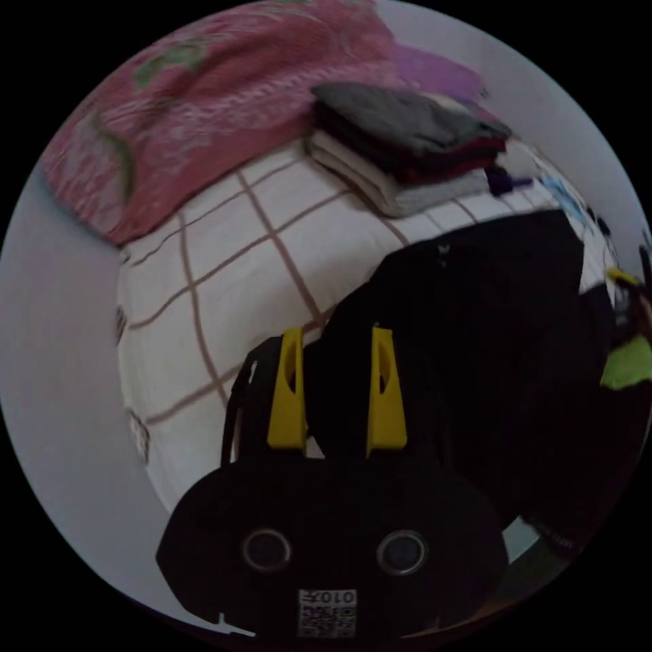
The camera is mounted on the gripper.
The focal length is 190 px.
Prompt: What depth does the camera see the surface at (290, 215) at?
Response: In camera coordinates, the surface at (290, 215) has a depth of 32.4 centimetres.

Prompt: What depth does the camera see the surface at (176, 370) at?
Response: In camera coordinates, the surface at (176, 370) has a depth of 26.5 centimetres.

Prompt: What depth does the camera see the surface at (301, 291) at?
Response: In camera coordinates, the surface at (301, 291) has a depth of 27.7 centimetres.

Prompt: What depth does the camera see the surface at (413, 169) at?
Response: In camera coordinates, the surface at (413, 169) has a depth of 19.3 centimetres.

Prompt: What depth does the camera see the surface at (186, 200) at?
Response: In camera coordinates, the surface at (186, 200) has a depth of 33.4 centimetres.

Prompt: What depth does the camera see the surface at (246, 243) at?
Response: In camera coordinates, the surface at (246, 243) has a depth of 32.0 centimetres.

